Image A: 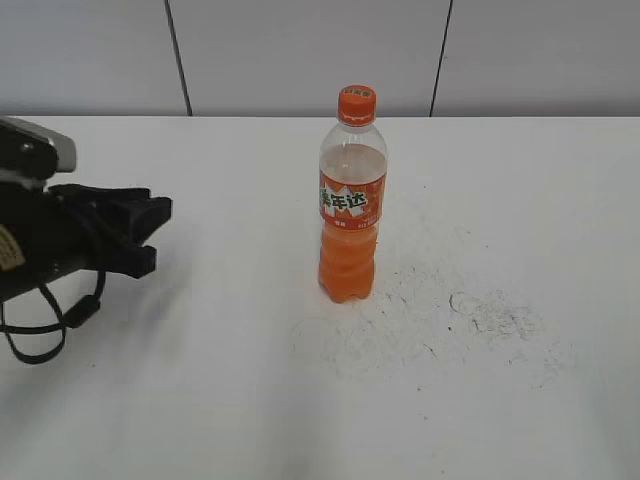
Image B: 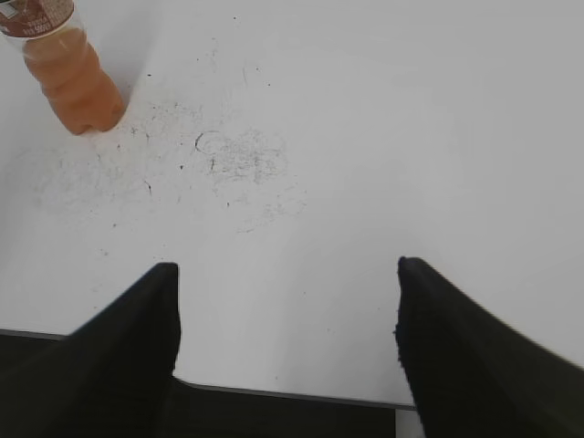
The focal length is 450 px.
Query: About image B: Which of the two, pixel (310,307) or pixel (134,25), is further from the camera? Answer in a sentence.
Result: It's pixel (134,25).
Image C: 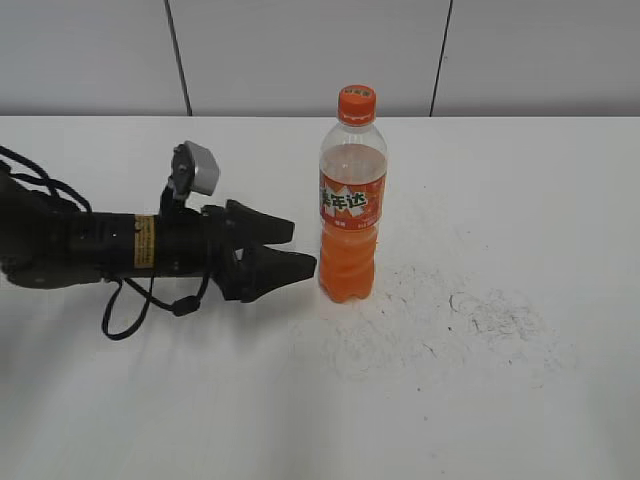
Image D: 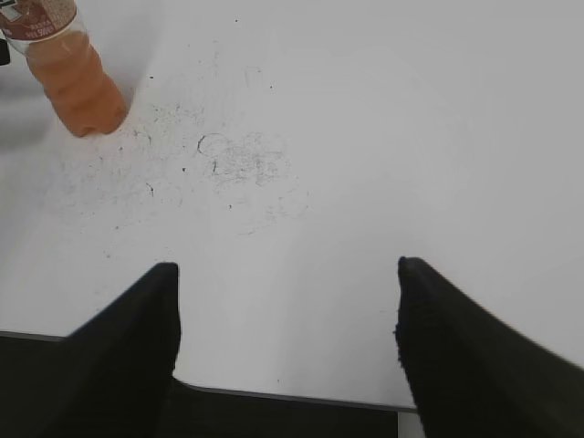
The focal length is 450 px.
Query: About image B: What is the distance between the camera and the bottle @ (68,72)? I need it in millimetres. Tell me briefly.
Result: Roughly 372 millimeters.
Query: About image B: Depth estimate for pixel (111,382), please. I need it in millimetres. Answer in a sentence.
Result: It's 77 millimeters away.
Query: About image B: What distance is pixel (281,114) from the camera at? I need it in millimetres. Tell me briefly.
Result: 451 millimeters or so.
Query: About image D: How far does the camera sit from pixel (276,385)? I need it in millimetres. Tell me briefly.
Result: Maybe 308 millimeters.
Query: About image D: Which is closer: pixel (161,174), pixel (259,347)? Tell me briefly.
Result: Should be pixel (259,347).
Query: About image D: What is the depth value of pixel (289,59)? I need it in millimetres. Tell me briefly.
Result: Somewhere near 498 millimeters.
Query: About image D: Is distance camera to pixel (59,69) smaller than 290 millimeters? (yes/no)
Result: No
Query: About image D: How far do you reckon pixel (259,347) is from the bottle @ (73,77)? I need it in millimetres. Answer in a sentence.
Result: The distance is about 267 millimeters.
